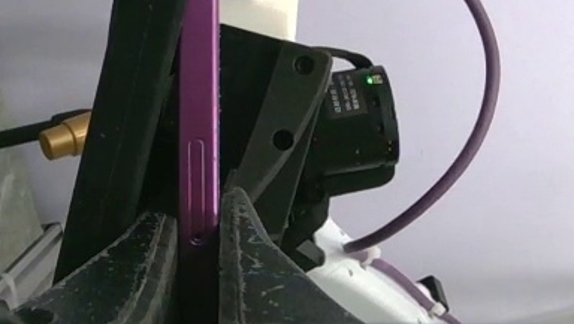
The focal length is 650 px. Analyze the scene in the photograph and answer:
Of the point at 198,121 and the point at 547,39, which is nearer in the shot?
the point at 198,121

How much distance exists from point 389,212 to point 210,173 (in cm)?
73.8

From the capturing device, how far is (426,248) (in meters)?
0.864

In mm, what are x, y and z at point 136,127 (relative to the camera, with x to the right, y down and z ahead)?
(-28, -6, 117)

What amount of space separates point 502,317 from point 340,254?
0.551m

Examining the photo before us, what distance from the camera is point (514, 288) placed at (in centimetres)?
89.7

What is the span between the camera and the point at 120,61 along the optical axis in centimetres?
11.4

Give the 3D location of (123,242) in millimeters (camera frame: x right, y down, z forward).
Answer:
(-26, 13, 102)

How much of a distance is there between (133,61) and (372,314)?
0.379m

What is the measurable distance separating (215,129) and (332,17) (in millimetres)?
657

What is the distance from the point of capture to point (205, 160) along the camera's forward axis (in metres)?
0.118

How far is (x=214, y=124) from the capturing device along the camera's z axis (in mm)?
119

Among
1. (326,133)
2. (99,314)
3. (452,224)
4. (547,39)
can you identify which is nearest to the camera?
(99,314)

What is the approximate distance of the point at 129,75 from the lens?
115 mm

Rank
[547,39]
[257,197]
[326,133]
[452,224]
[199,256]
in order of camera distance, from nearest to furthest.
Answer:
1. [199,256]
2. [257,197]
3. [326,133]
4. [547,39]
5. [452,224]

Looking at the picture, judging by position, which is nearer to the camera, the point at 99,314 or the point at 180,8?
the point at 99,314

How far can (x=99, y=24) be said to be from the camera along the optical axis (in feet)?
2.454

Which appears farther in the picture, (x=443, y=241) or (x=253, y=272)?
(x=443, y=241)

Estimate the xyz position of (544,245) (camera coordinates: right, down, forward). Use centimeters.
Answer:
(33.5, 10.8, 88.1)

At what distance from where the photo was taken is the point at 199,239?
11.1 cm

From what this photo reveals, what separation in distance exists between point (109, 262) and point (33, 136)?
0.532 m

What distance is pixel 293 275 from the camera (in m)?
0.093
